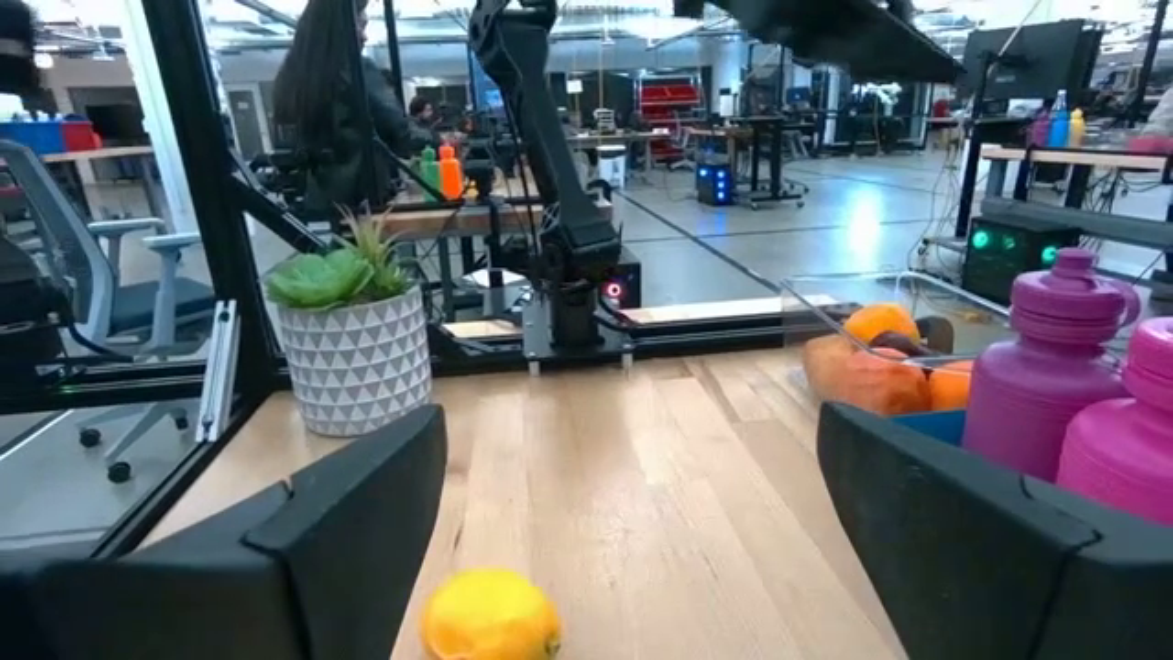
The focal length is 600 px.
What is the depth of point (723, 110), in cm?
586.9
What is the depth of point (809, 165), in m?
6.344
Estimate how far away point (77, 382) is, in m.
0.659
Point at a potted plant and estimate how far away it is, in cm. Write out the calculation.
Position in the image: (352, 319)
Edge pixels: (284, 343), (422, 305)
Size in pixels = √((422 - 284)² + (343 - 305)²) = 143 px
Actual size ≈ 12.5 cm
Depth = focal length · actual size / size in pixels = 600 · 12.5 / 143 = 52.4 cm
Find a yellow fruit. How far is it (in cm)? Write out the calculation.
Position in the image: (490, 616)
Edge pixels: (424, 614), (556, 614)
Size in pixels = 556 - 424 = 132 px
Actual size ≈ 6.7 cm
Depth = focal length · actual size / size in pixels = 600 · 6.7 / 132 = 30.5 cm
